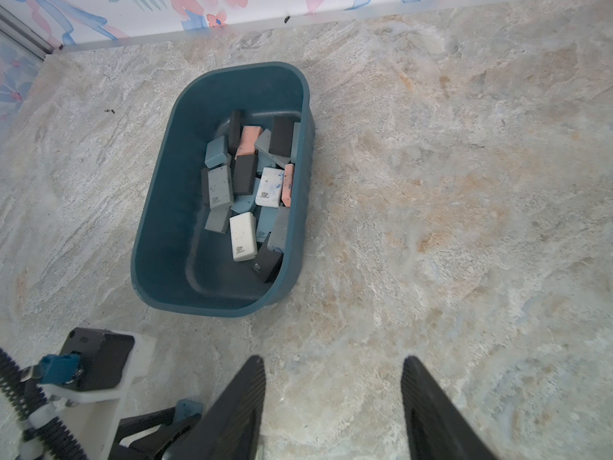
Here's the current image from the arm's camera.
does the gripper need to shift right to line up with the storage box at pixel (160, 208)
Write 1 for yes and 0 for no.
0
How far is the storage box at pixel (160, 208) from me, looking through this camera?
11.4 inches
